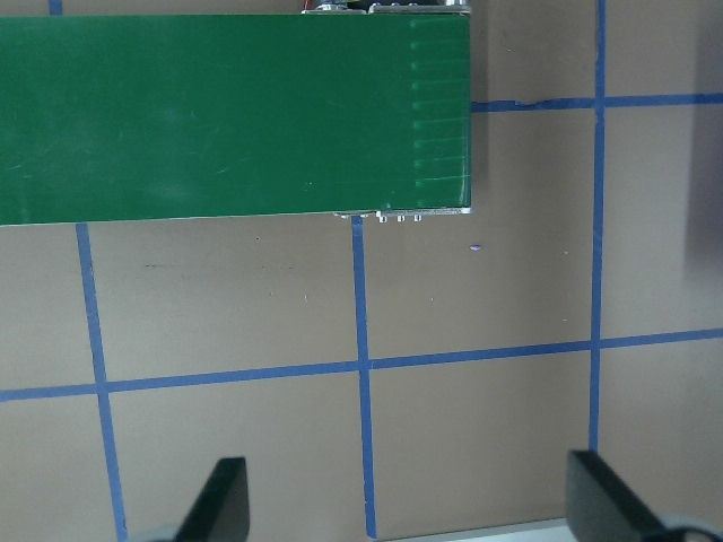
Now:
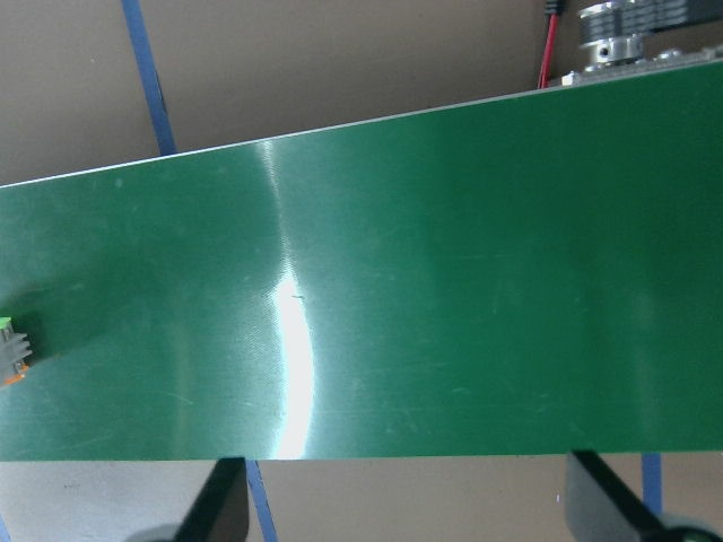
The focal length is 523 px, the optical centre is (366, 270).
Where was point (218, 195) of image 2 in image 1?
[105, 45]
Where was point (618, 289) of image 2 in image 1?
[326, 123]
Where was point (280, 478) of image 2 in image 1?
[110, 295]
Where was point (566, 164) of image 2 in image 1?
[302, 54]
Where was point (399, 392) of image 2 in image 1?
[207, 178]
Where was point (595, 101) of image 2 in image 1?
[316, 25]
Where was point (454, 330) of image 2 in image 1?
[242, 141]
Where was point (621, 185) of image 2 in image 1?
[327, 68]
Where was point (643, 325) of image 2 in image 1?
[338, 143]
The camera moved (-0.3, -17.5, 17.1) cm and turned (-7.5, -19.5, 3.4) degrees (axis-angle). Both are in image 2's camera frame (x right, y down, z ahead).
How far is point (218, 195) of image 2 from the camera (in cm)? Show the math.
Match in image 1: (105, 45)
Lens distortion: small
Without the rotation = (105, 45) rotated by (7.5, 19.5, -3.4) degrees = (279, -1)
Disparity in y = -1 − 195 = -196 px
Pixels from centre = -1 − 270 = -271 px
Depth = (focal length × move down − pixels from centre × move ahead) ÷ disparity = (523 × (-17.5) − (-271) × 17.1) ÷ (-196) = (-9152.5 − (-4634.1)) ÷ (-196) = -4518.4 ÷ (-196) = 23.1 cm
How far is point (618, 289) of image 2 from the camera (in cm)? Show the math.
Match in image 1: (326, 123)
Lens distortion: small
Without the rotation = (326, 123) rotated by (7.5, 19.5, -3.4) degrees = (498, 37)
Disparity in y = 37 − 289 = -252 px
Pixels from centre = 37 − 270 = -233 px
Depth = (focal length × move down − pixels from centre × move ahead) ÷ disparity = (523 × (-17.5) − (-233) × 17.1) ÷ (-252) = (-9152.5 − (-3984.3)) ÷ (-252) = -5168.2 ÷ (-252) = 20.5 cm
